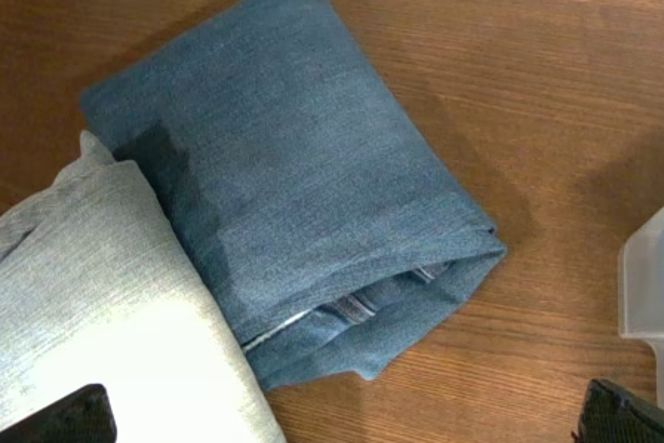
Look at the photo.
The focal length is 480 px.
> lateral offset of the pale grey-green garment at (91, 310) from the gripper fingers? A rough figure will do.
5 inches left
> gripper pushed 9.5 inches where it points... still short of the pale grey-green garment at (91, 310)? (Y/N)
N
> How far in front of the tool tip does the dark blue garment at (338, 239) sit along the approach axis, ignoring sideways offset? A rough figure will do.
7 inches
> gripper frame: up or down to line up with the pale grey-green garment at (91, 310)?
down
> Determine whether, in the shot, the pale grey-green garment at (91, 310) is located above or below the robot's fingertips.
above
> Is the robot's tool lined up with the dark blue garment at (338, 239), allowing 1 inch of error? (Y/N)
N
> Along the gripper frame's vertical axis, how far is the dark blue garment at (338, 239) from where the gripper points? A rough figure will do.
2 inches down
